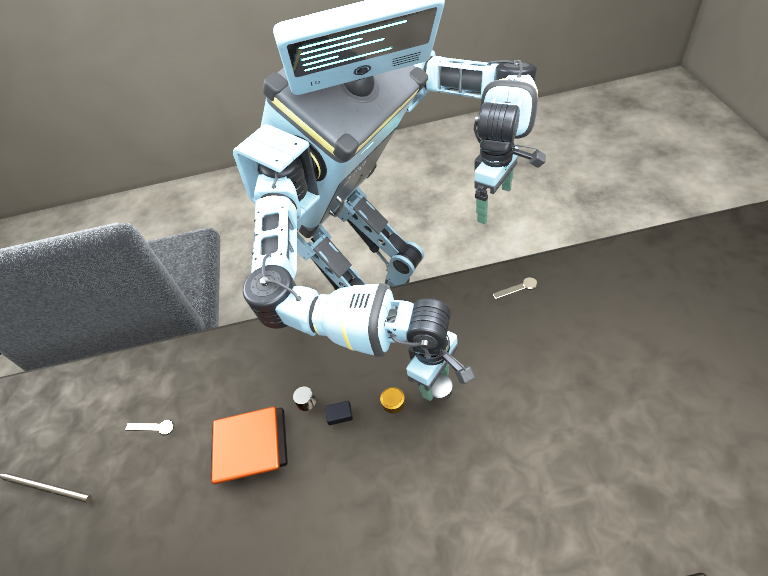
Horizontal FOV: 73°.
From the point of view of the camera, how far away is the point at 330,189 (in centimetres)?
128.4

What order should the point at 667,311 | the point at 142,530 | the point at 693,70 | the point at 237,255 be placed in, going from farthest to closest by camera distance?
the point at 693,70 > the point at 237,255 > the point at 667,311 > the point at 142,530

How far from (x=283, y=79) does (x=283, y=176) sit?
211 mm

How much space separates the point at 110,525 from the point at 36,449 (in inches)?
11.49

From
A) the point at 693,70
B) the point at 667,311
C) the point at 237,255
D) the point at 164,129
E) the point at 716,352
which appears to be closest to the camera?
the point at 716,352

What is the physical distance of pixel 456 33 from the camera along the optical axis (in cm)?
268.6

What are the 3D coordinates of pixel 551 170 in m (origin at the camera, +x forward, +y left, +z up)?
(2.659, -0.865, 0.607)

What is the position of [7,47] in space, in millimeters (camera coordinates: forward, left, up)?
(2350, 1718, 1097)

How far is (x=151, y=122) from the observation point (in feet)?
9.005

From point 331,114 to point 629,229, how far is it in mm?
1727

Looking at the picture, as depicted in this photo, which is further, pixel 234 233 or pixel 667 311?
pixel 234 233

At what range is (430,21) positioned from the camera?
967mm

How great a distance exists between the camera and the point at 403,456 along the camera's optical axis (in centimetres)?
104.5

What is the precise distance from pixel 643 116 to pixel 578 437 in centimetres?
243.0

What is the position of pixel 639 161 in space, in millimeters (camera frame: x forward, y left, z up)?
(2615, -1297, 642)

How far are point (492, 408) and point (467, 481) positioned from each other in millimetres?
163

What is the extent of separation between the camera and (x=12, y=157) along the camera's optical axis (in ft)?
9.018

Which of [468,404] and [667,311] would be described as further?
[667,311]

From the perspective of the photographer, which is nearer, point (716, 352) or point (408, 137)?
point (716, 352)

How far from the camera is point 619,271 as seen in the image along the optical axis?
1.260 metres

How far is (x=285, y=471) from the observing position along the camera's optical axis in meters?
1.058

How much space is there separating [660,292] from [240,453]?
1010mm

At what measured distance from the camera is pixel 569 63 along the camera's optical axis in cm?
293.9
